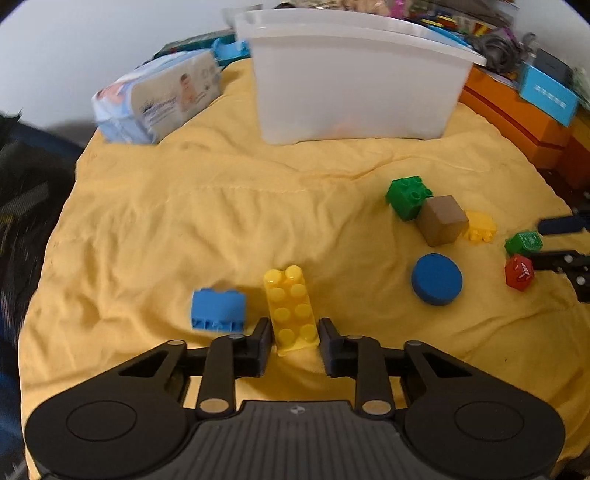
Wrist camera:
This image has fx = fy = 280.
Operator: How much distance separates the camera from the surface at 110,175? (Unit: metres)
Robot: 0.242 metres.
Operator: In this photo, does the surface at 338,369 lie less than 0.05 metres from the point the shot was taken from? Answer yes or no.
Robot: No.
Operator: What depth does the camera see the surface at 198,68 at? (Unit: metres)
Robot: 0.287 metres.
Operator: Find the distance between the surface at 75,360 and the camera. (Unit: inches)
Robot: 5.3 inches.
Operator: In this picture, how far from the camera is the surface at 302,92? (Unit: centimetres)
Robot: 23.4 centimetres.
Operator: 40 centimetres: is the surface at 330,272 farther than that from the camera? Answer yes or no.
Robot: No.
